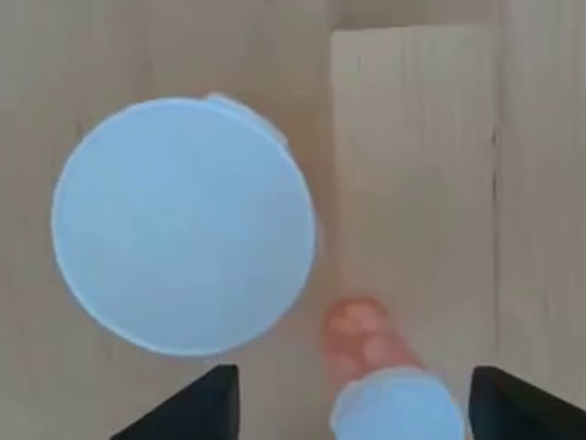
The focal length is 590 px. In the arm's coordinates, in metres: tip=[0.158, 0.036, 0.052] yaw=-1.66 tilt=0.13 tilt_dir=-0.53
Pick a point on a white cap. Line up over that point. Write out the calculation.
White cap: at (183, 210)
Going straight down, the gripper lands at: (359, 382)
Gap right in the image ~ -0.031 m
Gap up in the image ~ 0.033 m
Image right, in the arm's axes = (cos(yaw), sin(yaw)) = (cos(-1.66), sin(-1.66)) = (-0.089, -0.996)
Image up, in the arm's axes = (-sin(yaw), cos(yaw)) = (0.996, -0.089)
Move = gap right * image right + gap up * image up = -0.031 * (-0.089, -0.996) + 0.033 * (0.996, -0.089) = (0.036, 0.028) m
New position = tip + move = (0.158, 0.036) + (0.036, 0.028) = (0.194, 0.064) m
Length of the move = sqrt(0.036**2 + 0.028**2) = 0.046 m
Lined up already (within 0.02 m)? 0.046 >= 0.02, so no
